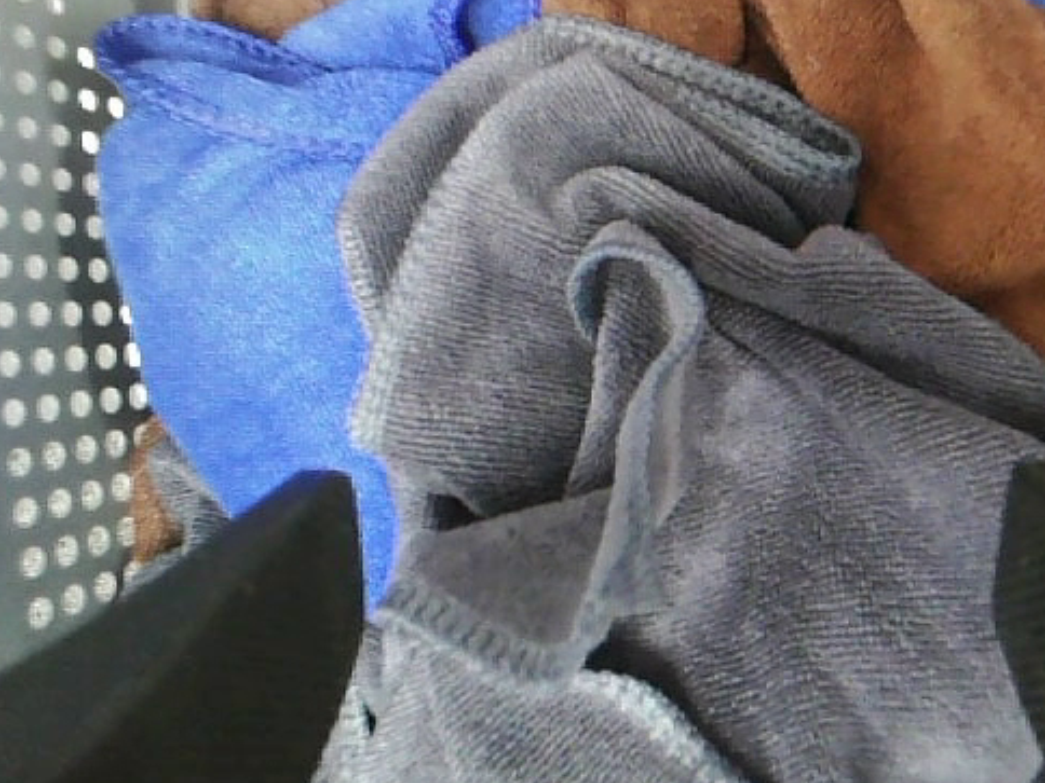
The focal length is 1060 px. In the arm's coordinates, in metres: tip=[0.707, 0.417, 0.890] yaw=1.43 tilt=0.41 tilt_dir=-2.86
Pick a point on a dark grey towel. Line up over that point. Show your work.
Dark grey towel: pixel (702, 449)
Where the gripper would land: (739, 440)
Error right in the picture ≈ -0.007 m
Error up in the picture ≈ -0.002 m
Picture right, in the arm's axes = (cos(yaw), sin(yaw)) = (cos(1.43), sin(1.43)) = (0.140, 0.990)
Picture up, in the arm's axes = (-sin(yaw), cos(yaw)) = (-0.990, 0.140)
Move = error right · picture right + error up · picture up = -0.007 · (0.140, 0.990) + (-0.002) · (-0.990, 0.140) = (0.001, -0.007) m
New position = tip + move = (0.707, 0.417) + (0.001, -0.007) = (0.708, 0.410) m
Distance to move = √(0.001² + (-0.007)²) = 0.007 m
Lined up before the move (within 0.02 m)? 0.007 < 0.02, so yes
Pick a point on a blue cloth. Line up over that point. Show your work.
Blue cloth: pixel (240, 143)
Where the gripper would land: (739, 440)
Error right in the picture ≈ -0.105 m
Error up in the picture ≈ 0.056 m
Picture right, in the arm's axes = (cos(yaw), sin(yaw)) = (cos(1.43), sin(1.43)) = (0.140, 0.990)
Picture up, in the arm's axes = (-sin(yaw), cos(yaw)) = (-0.990, 0.140)
Move = error right · picture right + error up · picture up = -0.105 · (0.140, 0.990) + 0.056 · (-0.990, 0.140) = (-0.070, -0.096) m
New position = tip + move = (0.707, 0.417) + (-0.070, -0.096) = (0.637, 0.321) m
Distance to move = √((-0.070)² + (-0.096)²) = 0.119 m
Lined up before the move (within 0.02 m)? 0.119 ≥ 0.02, so no
